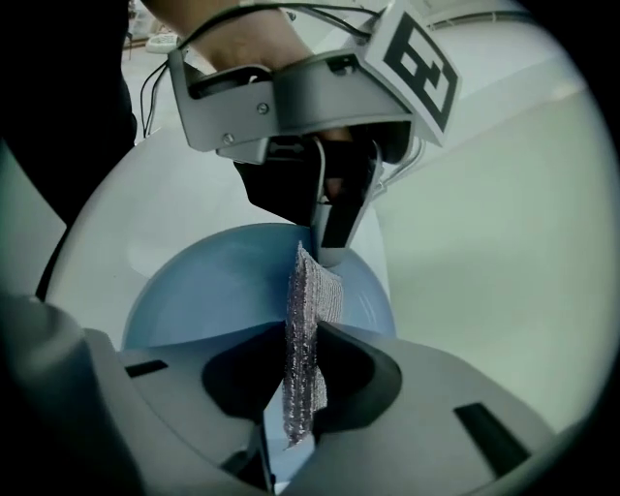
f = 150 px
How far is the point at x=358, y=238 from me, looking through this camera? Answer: 37.6 cm
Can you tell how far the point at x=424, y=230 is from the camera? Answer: 38.7 cm
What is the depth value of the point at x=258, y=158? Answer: 8.4 cm
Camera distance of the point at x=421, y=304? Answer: 32.4 cm
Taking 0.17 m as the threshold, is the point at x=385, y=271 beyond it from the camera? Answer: yes
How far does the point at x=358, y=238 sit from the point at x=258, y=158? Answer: 34.0 cm
